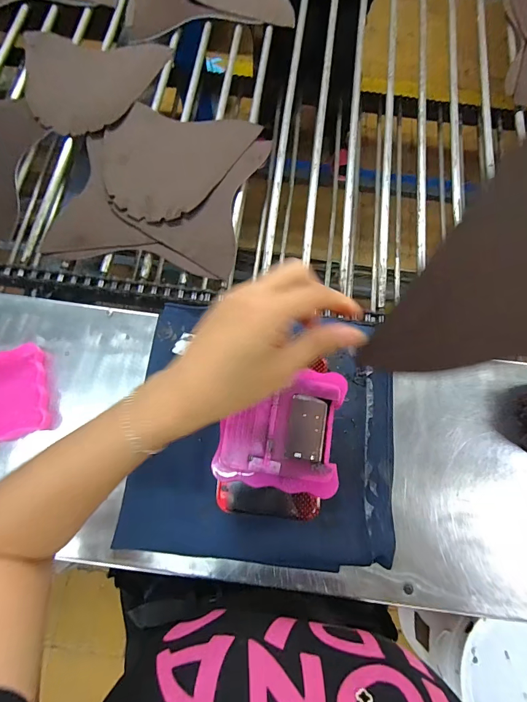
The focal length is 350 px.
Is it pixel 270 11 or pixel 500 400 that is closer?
pixel 500 400

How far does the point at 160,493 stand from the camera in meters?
0.405

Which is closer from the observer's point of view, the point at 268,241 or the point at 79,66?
the point at 268,241

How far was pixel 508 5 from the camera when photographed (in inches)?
27.44

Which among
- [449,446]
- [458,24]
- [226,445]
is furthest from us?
[458,24]

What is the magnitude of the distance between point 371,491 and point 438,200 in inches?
25.91

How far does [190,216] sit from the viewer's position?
0.530 metres

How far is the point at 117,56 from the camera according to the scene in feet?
2.034

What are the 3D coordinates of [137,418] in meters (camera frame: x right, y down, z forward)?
(-0.077, 0.042, 0.218)

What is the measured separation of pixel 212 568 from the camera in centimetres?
39.5

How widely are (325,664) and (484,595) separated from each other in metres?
0.274

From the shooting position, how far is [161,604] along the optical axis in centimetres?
40.5

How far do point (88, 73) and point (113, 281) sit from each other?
394 mm

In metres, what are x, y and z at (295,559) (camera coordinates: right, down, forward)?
(0.036, 0.230, 0.390)

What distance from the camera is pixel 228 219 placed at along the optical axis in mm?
533

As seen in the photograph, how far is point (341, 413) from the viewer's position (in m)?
0.439

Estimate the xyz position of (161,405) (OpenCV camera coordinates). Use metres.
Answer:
(-0.063, 0.034, 0.218)

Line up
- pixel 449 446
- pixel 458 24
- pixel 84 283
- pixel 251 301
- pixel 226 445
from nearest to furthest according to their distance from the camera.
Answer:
pixel 251 301
pixel 226 445
pixel 449 446
pixel 84 283
pixel 458 24

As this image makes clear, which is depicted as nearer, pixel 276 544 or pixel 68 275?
pixel 276 544

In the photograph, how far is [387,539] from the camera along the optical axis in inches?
15.27

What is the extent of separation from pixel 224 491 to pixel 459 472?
293 mm

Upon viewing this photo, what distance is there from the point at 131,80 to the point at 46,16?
221 mm

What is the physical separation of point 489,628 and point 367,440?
64.8cm
